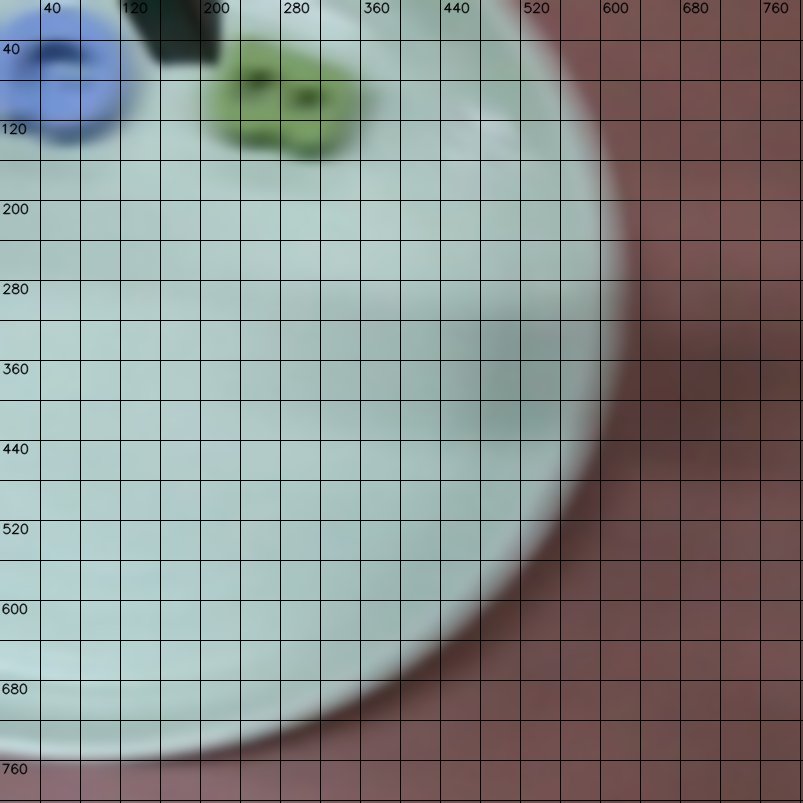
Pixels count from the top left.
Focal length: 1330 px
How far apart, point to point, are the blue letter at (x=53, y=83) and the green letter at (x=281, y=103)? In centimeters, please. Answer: 4.9
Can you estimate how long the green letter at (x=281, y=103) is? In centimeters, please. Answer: 3.3
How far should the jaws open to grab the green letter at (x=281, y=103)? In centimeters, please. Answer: 2.3
